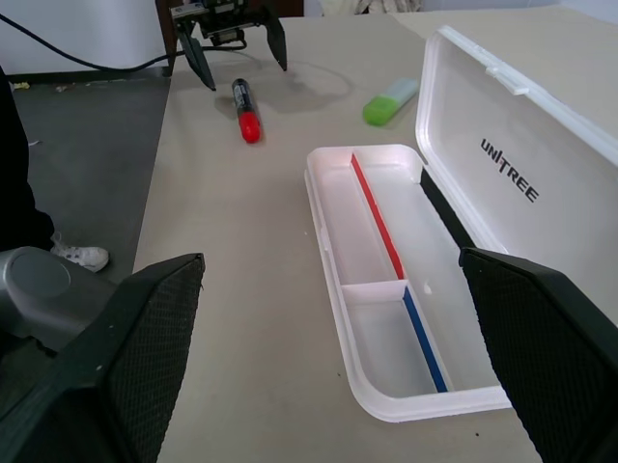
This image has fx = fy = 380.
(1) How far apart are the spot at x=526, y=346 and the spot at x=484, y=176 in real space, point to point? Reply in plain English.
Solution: distance from the spot at x=526, y=346 to the spot at x=484, y=176 is roughly 17.2 cm
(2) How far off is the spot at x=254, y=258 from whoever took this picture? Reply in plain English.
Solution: The scene depth at the spot at x=254, y=258 is 24.8 cm.
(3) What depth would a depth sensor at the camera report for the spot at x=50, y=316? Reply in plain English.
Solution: The camera sees the spot at x=50, y=316 at a depth of 35.4 cm.
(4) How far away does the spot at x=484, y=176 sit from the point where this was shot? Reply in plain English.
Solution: The z-distance from the camera to the spot at x=484, y=176 is 22.3 cm.
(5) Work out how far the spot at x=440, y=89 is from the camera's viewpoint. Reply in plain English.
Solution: The spot at x=440, y=89 lies at roughly 25.8 cm from the camera.
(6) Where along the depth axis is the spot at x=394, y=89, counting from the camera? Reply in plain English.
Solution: The spot at x=394, y=89 lies at roughly 42.2 cm from the camera.
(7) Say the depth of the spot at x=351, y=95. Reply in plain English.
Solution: The distance between the camera and the spot at x=351, y=95 comes out to 43.3 cm.
